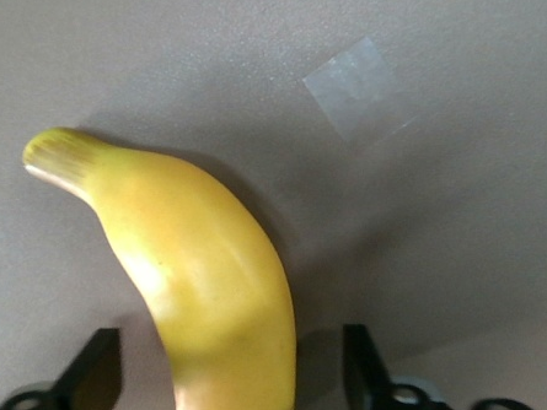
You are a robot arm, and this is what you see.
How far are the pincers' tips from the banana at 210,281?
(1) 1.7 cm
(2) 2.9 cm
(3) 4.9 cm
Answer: 3
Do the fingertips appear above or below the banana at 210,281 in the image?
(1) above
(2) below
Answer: 2
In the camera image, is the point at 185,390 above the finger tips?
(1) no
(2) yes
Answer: 1
